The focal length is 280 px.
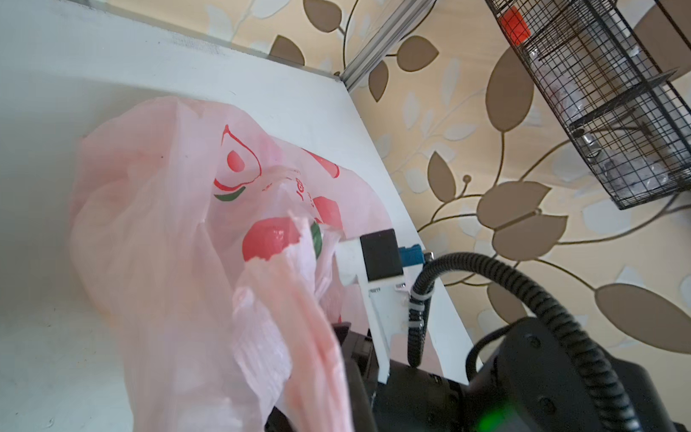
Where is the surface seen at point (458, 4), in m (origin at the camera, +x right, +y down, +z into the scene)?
(0.229, -0.399, 0.577)

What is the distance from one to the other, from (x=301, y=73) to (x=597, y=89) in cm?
50.3

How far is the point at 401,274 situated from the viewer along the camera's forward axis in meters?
0.181

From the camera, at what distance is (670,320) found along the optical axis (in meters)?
0.464

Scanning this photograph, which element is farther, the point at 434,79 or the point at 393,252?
the point at 434,79

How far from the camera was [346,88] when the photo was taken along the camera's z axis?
68.3 cm

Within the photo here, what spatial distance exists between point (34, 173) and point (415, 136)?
0.630m

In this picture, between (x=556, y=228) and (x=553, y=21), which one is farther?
(x=556, y=228)

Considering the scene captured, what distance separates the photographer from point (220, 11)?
0.440 m

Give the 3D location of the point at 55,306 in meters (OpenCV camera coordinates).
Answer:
(-0.216, 0.063, 0.207)

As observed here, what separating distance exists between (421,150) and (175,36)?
509mm

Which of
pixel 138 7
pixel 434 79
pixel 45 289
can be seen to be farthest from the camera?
pixel 434 79

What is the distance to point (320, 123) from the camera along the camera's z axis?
1.792 ft

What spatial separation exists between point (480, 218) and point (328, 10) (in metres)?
0.496

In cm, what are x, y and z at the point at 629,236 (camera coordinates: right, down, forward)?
(47.0, 3.2, 47.8)

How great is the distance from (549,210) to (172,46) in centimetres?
67.2

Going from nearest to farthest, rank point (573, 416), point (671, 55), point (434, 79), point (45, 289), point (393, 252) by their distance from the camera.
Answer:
point (573, 416) < point (393, 252) < point (45, 289) < point (671, 55) < point (434, 79)

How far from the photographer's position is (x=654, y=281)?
1.535ft

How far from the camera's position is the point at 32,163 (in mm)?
232

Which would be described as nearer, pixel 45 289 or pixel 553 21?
pixel 45 289

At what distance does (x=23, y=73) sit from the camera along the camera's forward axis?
25.5 cm

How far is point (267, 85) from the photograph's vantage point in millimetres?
485

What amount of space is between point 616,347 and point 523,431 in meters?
0.582
